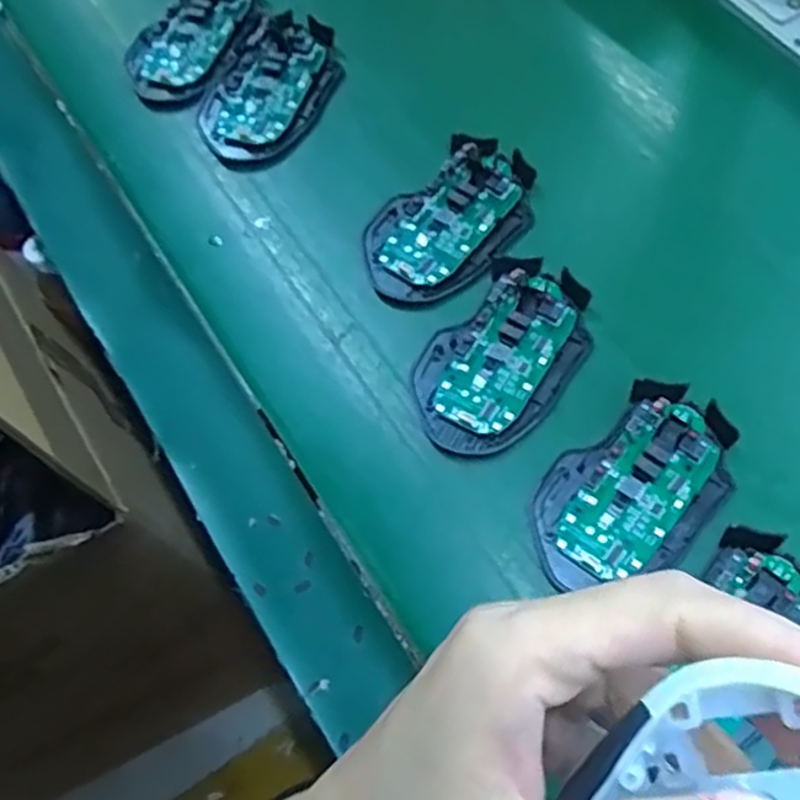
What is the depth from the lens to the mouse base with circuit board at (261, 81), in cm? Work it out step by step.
Edge pixels: (325, 25), (223, 163)
Actual span across the view ≈ 10.9 cm
Span in pixels = √((325 - 223)² + (163 - 25)²) = 172 px
Focal length ≈ 770 px
Depth = focal length × actual span / span in pixels = 770 × 10.9 / 172 = 48.8 cm
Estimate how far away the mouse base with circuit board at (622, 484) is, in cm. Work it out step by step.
Edge pixels: (719, 408), (548, 580)
Actual span across the view ≈ 11.6 cm
Span in pixels = √((719 - 548)² + (580 - 408)²) = 243 px
Depth = focal length × actual span / span in pixels = 770 × 11.6 / 243 = 36.8 cm
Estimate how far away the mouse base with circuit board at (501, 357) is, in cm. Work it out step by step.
Edge pixels: (573, 276), (434, 444)
Actual span across the view ≈ 11.4 cm
Span in pixels = √((573 - 434)² + (444 - 276)²) = 218 px
Depth = focal length × actual span / span in pixels = 770 × 11.4 / 218 = 40.3 cm
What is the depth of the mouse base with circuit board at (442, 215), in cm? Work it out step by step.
Edge pixels: (520, 152), (379, 296)
Actual span across the view ≈ 11.5 cm
Span in pixels = √((520 - 379)² + (296 - 152)²) = 202 px
Depth = focal length × actual span / span in pixels = 770 × 11.5 / 202 = 43.8 cm
